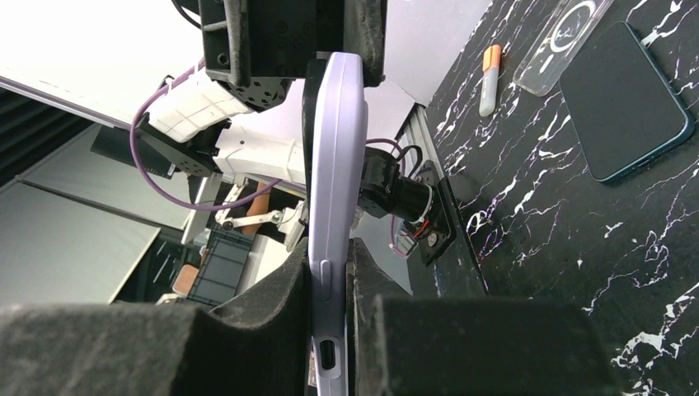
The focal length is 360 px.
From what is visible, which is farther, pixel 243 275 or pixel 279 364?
pixel 243 275

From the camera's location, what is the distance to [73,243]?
2702mm

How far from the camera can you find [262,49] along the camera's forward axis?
198 mm

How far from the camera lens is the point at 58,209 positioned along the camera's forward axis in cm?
282.4

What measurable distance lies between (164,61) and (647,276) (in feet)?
2.728

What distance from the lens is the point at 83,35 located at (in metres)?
0.700

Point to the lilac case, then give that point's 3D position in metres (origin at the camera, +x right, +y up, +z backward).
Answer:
(336,148), at (-0.003, 0.013, -0.090)

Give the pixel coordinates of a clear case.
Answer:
[562,41]

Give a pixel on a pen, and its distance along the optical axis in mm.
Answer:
[490,69], 506 mm

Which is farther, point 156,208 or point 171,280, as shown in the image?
point 156,208

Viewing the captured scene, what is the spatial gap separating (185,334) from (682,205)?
299mm

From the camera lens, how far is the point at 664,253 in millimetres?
225

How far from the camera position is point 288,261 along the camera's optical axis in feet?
0.368

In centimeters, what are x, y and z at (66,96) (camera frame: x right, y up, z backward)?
(-62.2, 22.9, -77.4)

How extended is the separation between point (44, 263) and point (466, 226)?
10.436 feet

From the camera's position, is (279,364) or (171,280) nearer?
(279,364)

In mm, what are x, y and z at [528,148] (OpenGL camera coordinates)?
(194, 57, -386)

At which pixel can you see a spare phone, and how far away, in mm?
[626,99], 282 mm

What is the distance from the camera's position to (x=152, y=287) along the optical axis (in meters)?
2.761

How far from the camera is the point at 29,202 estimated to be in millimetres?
2778

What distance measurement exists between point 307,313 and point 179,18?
761 millimetres
